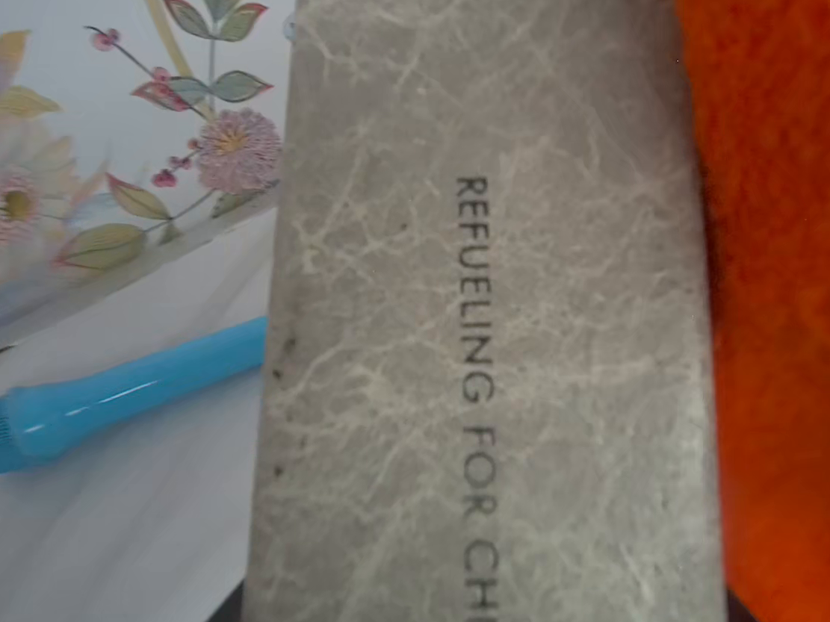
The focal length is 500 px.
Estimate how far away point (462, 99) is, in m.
0.082
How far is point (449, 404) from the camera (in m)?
0.072
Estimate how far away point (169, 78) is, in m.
0.424
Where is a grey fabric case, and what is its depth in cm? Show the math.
Position in the image: (484, 591)
Opposite edges: (270, 317), (707, 317)
Span in the image = 707 − 270 = 437 px
Physical span ≈ 6.5 cm
Depth = focal length × physical span ÷ span in the image = 500 × 6.5 ÷ 437 = 7.4 cm
